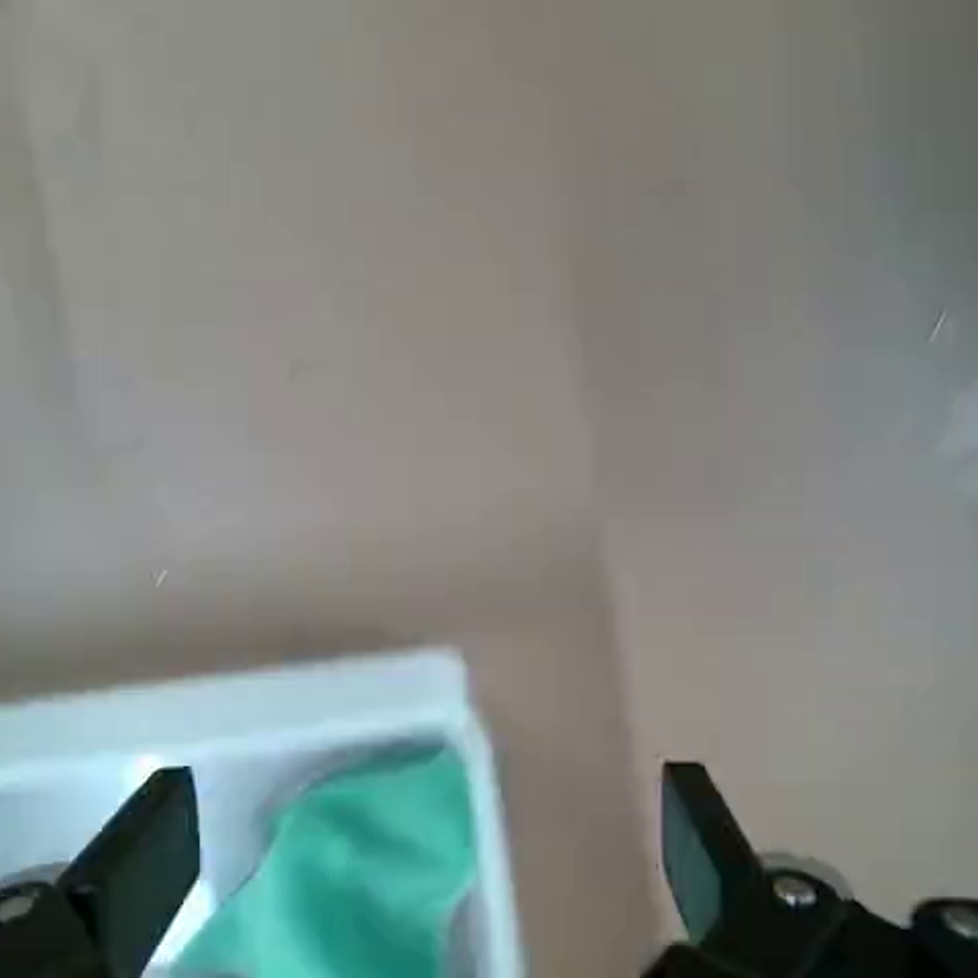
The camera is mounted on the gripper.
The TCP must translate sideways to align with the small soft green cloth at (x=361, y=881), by 0.040 m to the left.
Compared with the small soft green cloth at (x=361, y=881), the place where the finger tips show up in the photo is higher.
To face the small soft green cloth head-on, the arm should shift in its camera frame down.
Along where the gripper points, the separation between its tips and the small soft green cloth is 0.151 m.
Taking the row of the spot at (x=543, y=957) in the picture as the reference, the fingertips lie above it.
